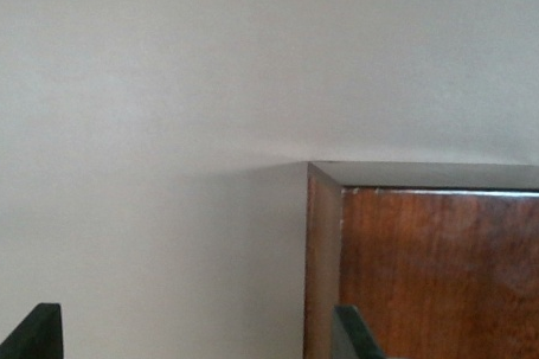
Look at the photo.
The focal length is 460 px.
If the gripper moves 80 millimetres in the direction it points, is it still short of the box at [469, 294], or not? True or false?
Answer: true
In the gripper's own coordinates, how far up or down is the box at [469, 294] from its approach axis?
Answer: Go 53 millimetres down.
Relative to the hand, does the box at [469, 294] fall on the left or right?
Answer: I'm going with right.
